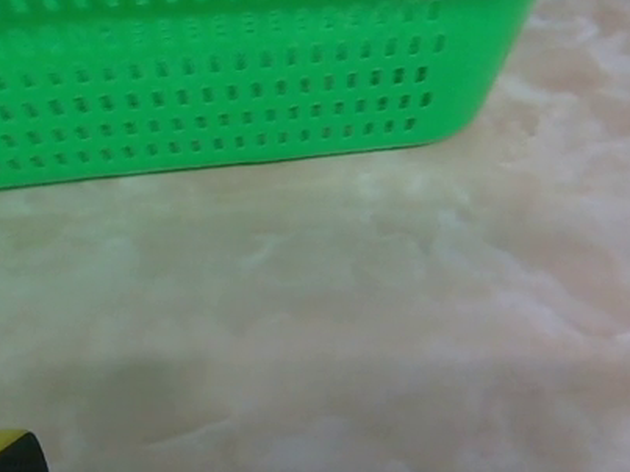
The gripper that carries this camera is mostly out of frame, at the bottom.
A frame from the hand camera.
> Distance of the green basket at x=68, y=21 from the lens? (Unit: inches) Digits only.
6.0
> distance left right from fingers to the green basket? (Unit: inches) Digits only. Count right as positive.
-2.8
